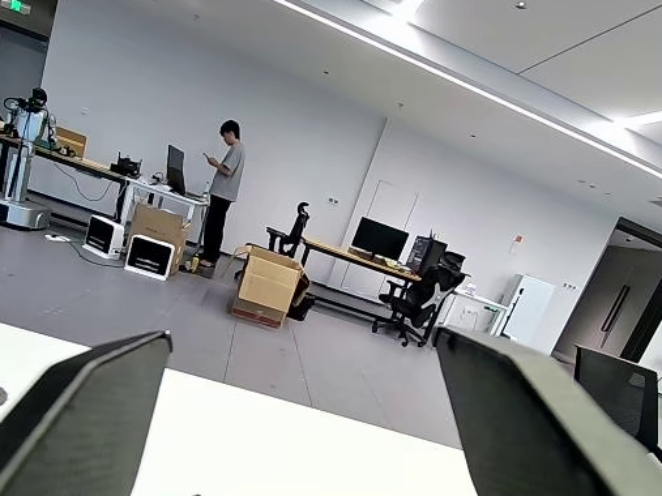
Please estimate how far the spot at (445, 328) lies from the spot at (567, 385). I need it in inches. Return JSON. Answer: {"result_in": 1.2}
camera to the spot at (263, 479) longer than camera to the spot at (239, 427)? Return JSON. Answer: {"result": false}
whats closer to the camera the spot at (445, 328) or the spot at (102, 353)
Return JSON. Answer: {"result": "spot at (102, 353)"}
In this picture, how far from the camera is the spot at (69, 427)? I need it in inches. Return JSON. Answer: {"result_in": 2.2}
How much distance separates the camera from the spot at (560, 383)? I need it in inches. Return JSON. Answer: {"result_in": 2.6}
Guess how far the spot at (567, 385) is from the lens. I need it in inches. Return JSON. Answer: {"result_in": 2.6}
